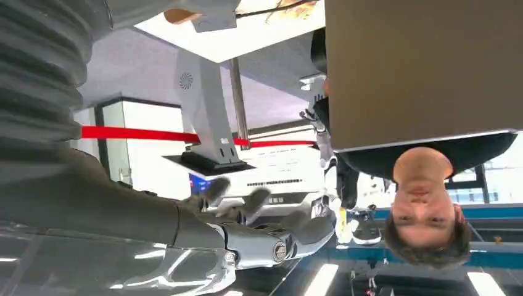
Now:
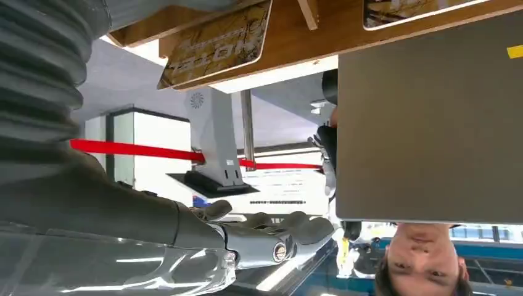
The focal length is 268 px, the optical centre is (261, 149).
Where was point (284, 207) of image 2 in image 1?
[281, 186]
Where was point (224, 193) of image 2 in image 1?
[221, 171]
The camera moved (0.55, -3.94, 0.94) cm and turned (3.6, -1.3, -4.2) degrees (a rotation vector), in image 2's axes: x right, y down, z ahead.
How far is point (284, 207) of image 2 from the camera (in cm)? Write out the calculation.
In image 1: (281, 186)
Lens distortion: small
Corrected for the turn = (281, 186) rotated by (-3.6, 1.3, 4.2) degrees = (284, 205)
Shift in y = 205 - 207 = -2 px, too small to triangulate
Depth: about 690.0 cm
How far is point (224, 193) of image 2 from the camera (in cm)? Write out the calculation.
In image 1: (221, 171)
Lens distortion: small
Corrected for the turn = (221, 171) rotated by (-3.6, 1.3, 4.2) degrees = (225, 185)
Shift in y = 185 - 193 = -8 px, too small to triangulate
Depth: about 131.5 cm
